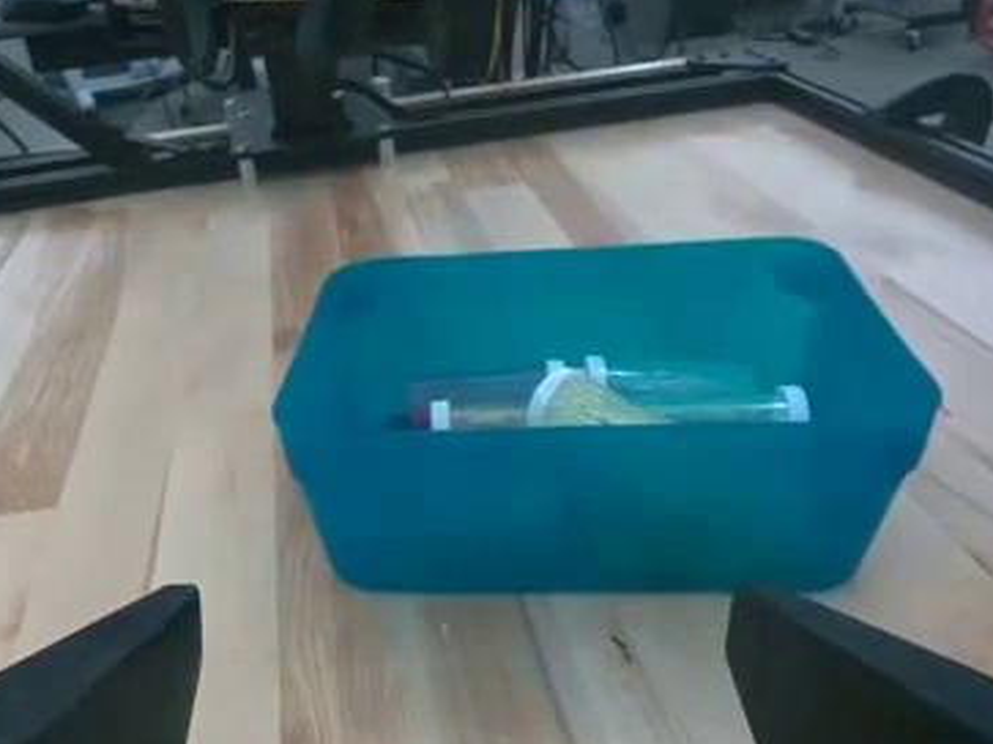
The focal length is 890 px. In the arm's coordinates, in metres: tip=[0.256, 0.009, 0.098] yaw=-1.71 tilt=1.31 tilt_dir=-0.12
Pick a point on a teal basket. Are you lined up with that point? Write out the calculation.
Teal basket: pixel (600, 515)
Spot straight below the gripper: below the image
Gap right in the image ≈ 0.046 m
Gap up in the image ≈ 0.125 m
Image right, in the arm's axes = (cos(yaw), sin(yaw)) = (cos(-1.71), sin(-1.71)) = (-0.139, -0.990)
Image up, in the arm's axes = (-sin(yaw), cos(yaw)) = (0.990, -0.139)
Move = gap right × image right + gap up × image up = 0.046 × (-0.139, -0.990) + 0.125 × (0.990, -0.139) = (0.117, -0.063) m
Target = tip + move = (0.256, 0.009) + (0.117, -0.063) = (0.373, -0.054) m
Distance to move = √(0.117² + (-0.063)²) = 0.133 m
Lined up (within 0.02 m)? 0.133 ≥ 0.02, so no
